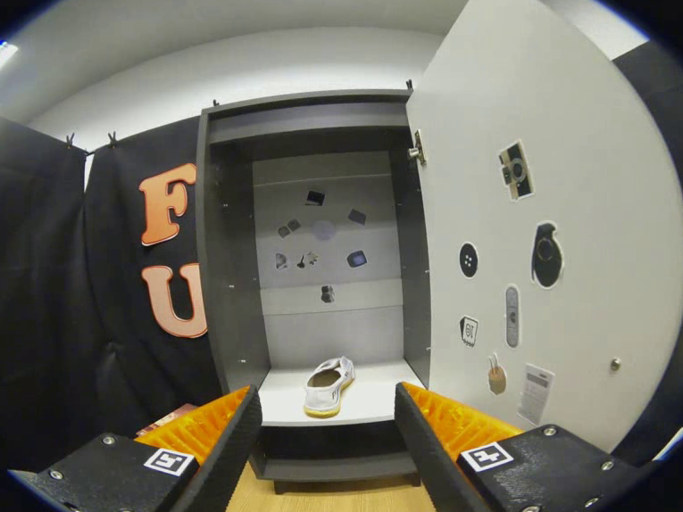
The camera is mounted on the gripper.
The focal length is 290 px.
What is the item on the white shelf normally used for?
It is a shoe, normally worn to protect the foot while walking.
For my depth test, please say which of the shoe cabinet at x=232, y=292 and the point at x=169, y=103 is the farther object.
the point at x=169, y=103
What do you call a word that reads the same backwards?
A word that reads the same backwards is called a palindrome.
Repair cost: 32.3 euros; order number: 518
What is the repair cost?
The repair cost is 32.3 euros.
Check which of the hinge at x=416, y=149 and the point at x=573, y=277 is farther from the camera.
the hinge at x=416, y=149
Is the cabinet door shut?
No, the cabinet door is wide open.
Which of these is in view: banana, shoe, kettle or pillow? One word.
Shoe
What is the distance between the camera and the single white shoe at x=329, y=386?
46.2 cm
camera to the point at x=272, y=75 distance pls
109.8 cm
